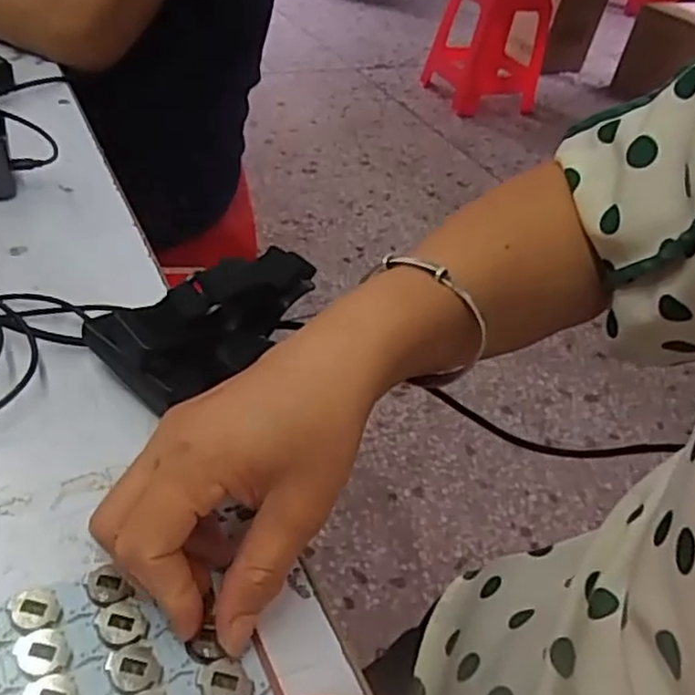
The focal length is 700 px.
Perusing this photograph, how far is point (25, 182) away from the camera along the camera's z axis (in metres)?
0.500

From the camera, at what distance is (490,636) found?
377 millimetres

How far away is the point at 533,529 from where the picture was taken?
1294 mm

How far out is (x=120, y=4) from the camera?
656mm

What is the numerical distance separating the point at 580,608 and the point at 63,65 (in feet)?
2.166

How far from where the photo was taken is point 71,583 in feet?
0.943

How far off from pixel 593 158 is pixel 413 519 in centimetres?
98.8

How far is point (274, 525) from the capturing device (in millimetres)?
270

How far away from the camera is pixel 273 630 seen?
0.293 metres

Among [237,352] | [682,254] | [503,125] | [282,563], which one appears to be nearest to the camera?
[282,563]

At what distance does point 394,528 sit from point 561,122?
6.277 ft

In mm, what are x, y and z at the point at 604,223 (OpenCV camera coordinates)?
(124, -62, 350)

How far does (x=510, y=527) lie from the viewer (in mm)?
1292

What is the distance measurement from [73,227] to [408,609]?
838mm

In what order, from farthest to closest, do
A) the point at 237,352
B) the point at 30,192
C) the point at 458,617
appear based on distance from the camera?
the point at 30,192
the point at 458,617
the point at 237,352

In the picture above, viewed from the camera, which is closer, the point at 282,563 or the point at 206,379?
the point at 282,563

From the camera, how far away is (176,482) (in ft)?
0.825

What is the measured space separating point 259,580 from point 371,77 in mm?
2738

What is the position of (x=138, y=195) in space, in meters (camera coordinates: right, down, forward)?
(-0.272, -0.197, 0.868)

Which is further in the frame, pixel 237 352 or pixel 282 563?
pixel 237 352

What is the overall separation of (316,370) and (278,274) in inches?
4.39

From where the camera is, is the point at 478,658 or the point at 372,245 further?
the point at 372,245

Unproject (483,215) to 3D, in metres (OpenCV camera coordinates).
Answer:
(0.069, -0.069, 0.363)
